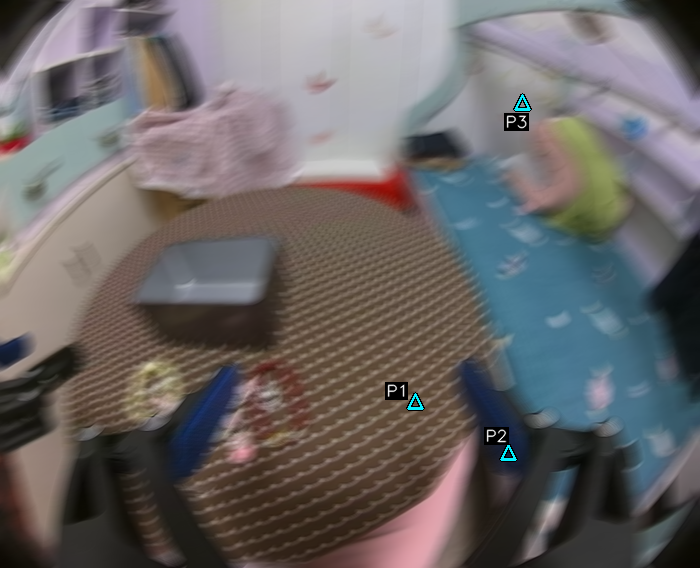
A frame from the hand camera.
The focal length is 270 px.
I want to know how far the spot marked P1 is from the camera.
8.4 inches

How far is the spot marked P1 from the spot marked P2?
6.3 inches

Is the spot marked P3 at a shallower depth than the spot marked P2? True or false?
false

